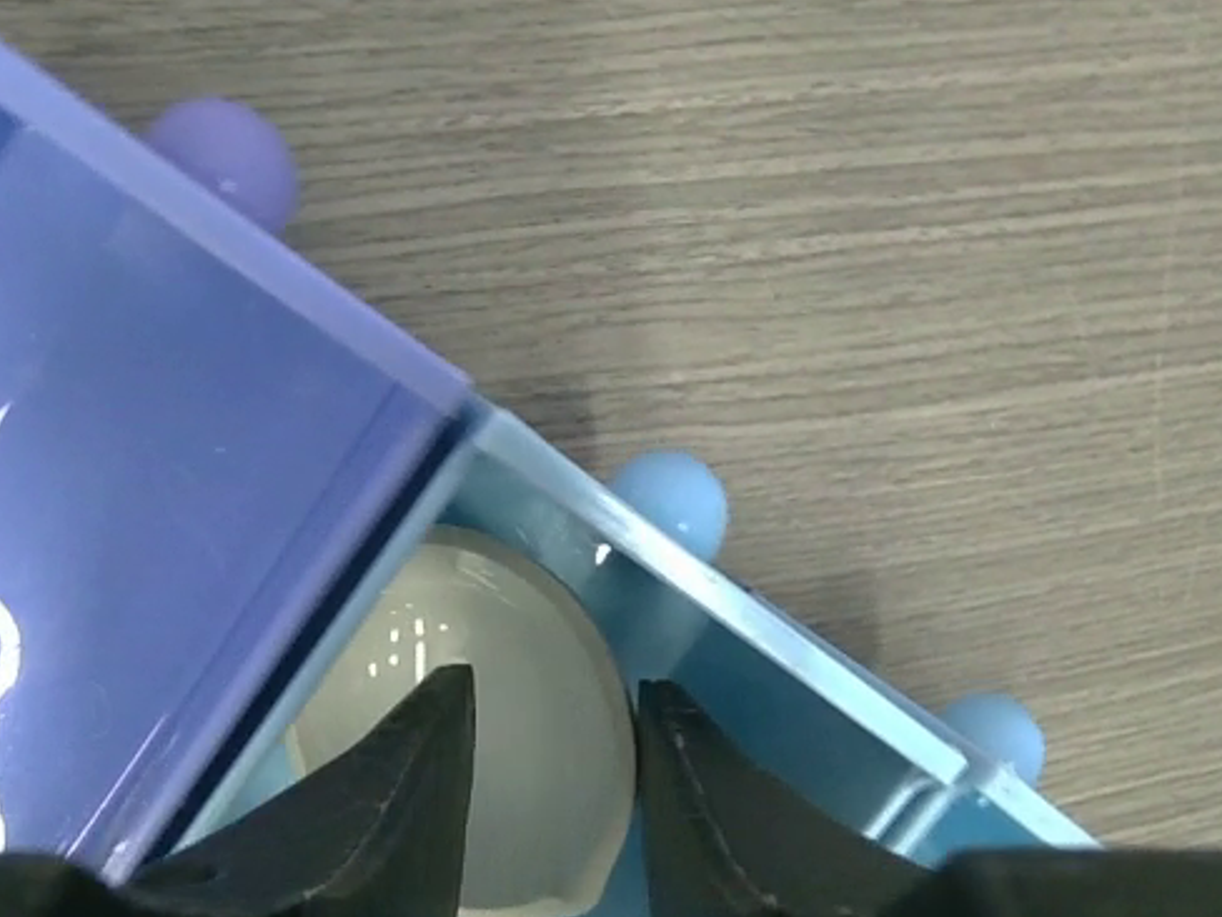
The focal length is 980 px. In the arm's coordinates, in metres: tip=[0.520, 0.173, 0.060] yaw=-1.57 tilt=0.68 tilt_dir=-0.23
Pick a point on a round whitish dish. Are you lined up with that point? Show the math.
Round whitish dish: pixel (469, 602)
Where the gripper would land if lowered vertically: (551, 701)
Error right in the picture ≈ -0.013 m
Error up in the picture ≈ 0.016 m
Picture right, in the arm's axes = (cos(yaw), sin(yaw)) = (cos(-1.57), sin(-1.57)) = (0.001, -1.000)
Picture up, in the arm's axes = (-sin(yaw), cos(yaw)) = (1.000, 0.001)
Move = error right × picture right + error up × picture up = -0.013 × (0.001, -1.000) + 0.016 × (1.000, 0.001) = (0.016, 0.013) m
Goal = tip + move = (0.520, 0.173) + (0.016, 0.013) = (0.536, 0.186) m
Distance to move = √(0.016² + 0.013²) = 0.021 m
Lined up (within 0.02 m)? 0.021 ≥ 0.02, so no
